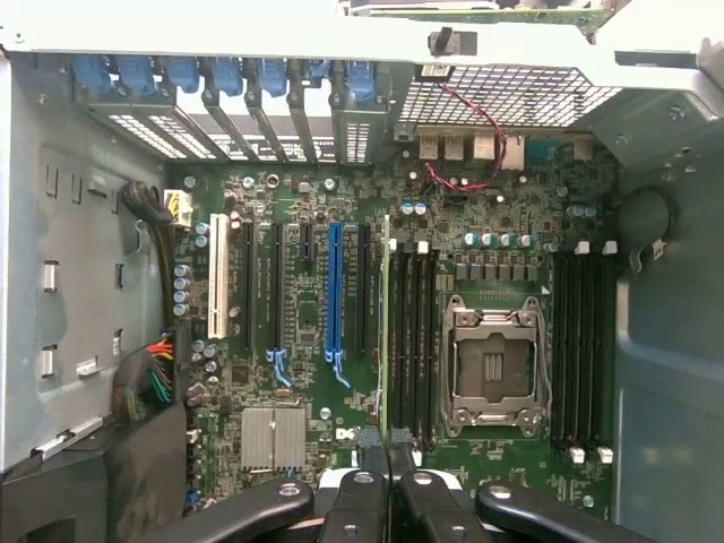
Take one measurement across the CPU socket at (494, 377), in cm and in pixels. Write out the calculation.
Actual size ≈ 8.3 cm
Edge pixels: (494, 310), (494, 425)
Apparent size = 425 - 310 = 115 px
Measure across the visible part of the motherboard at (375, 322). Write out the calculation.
Actual size ≈ 30.7 cm
Edge pixels: (184, 319), (607, 327)
Apparent size = √((607 - 184)² + (327 - 319)²) = 423 px
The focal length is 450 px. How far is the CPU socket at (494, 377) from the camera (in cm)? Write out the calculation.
Distance from the camera = focal length · actual size / apparent size = 450 · 8.3 / 115 = 32.5 cm
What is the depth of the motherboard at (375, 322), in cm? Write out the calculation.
Distance from the camera = focal length · actual size / apparent size = 450 · 30.7 / 423 = 32.7 cm
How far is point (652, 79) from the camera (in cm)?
19.1
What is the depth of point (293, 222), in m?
0.321
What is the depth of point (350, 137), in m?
0.254
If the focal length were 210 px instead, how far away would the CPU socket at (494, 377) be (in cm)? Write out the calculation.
Distance from the camera = focal length · actual size / apparent size = 210 · 8.3 / 115 = 15.2 cm
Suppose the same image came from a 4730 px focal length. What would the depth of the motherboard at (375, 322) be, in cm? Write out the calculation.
Distance from the camera = focal length · actual size / apparent size = 4730 · 30.7 / 423 = 343.3 cm
